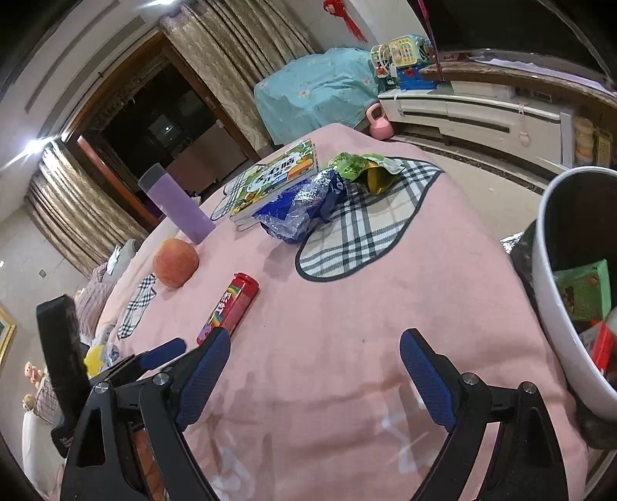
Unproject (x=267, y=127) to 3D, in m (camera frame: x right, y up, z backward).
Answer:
(-0.434, 1.289, -1.933)

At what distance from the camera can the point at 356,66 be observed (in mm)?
1125

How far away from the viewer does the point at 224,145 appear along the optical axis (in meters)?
3.12

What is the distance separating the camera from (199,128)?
2815 millimetres

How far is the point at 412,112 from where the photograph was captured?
1.07m

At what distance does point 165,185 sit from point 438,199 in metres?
0.46

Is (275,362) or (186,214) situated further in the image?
(186,214)

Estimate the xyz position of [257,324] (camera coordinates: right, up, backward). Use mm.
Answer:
(-54, -58, -222)

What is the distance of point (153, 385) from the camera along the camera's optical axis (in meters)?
0.06

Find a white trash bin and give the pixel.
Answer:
(559, 308)

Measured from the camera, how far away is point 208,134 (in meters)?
2.93

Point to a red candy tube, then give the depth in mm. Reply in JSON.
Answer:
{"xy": [230, 308], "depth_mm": 226}

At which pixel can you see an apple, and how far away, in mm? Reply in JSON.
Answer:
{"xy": [175, 262], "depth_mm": 367}

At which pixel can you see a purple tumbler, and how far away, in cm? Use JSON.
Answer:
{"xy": [175, 204], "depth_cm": 40.8}

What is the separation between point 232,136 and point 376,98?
5.287 ft

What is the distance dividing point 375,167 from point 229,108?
7.388 feet

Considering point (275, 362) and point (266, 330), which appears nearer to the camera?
point (275, 362)

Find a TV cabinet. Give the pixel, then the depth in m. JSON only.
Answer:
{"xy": [482, 112], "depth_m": 0.649}

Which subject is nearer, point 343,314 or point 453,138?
point 343,314

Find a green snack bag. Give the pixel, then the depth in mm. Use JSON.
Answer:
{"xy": [362, 170], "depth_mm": 226}

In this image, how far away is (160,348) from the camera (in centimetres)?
20.0

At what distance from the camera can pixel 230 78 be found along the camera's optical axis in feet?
5.28

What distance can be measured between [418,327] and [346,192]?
186mm
